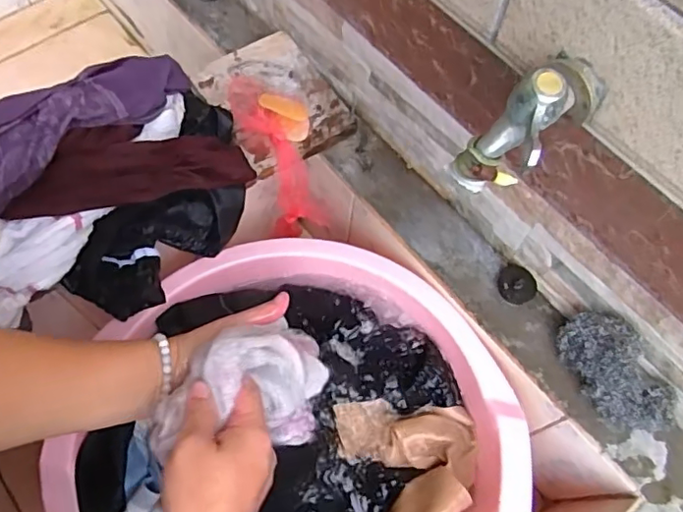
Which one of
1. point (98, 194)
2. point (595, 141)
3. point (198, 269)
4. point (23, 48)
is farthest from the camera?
point (23, 48)

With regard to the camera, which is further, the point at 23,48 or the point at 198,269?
the point at 23,48

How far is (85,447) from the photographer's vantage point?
0.489 meters

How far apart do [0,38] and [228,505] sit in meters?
0.887

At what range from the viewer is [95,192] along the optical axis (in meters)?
0.490

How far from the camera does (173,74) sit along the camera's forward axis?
56.6 centimetres

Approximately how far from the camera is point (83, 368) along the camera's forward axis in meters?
0.403

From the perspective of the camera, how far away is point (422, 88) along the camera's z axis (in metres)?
0.530

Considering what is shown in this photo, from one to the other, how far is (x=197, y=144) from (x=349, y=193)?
0.166 meters

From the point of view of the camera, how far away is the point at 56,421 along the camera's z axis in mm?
391

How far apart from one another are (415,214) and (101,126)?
1.027 feet

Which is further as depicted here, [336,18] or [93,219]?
[336,18]

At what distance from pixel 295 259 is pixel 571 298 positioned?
0.891 feet

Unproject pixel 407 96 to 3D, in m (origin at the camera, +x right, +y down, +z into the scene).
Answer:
(0.064, -0.156, 0.559)

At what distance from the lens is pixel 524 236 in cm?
54.4

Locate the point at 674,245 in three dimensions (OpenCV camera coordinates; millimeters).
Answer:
(235, -8, 405)

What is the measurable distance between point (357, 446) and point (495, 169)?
0.309 metres

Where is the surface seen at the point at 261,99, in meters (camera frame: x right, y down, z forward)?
(-0.085, -0.166, 0.608)

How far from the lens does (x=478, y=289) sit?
0.569m

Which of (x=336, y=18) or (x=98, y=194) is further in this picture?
(x=336, y=18)

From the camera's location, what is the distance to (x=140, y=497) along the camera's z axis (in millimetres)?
494

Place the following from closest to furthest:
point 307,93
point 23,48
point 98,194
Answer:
point 98,194
point 307,93
point 23,48

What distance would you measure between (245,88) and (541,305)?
39.4 centimetres
